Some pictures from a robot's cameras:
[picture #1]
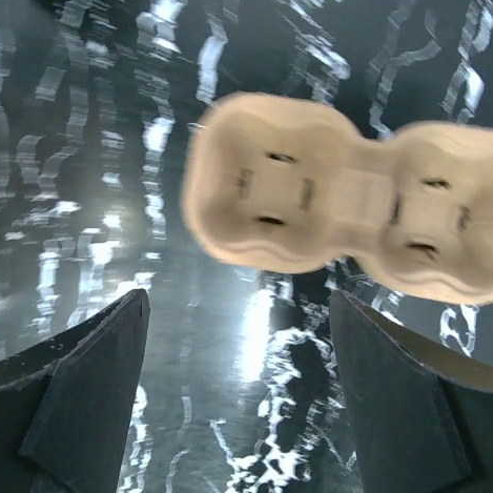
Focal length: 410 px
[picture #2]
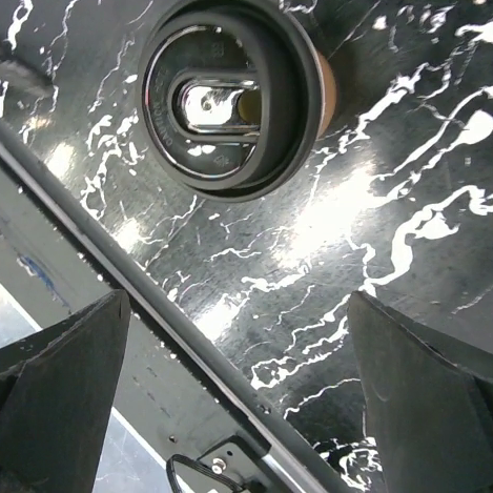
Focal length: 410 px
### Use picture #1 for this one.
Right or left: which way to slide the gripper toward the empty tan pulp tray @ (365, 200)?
right

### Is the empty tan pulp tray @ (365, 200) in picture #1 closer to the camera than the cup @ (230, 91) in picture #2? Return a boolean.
false

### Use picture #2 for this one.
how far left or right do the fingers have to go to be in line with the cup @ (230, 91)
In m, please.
left 0.003

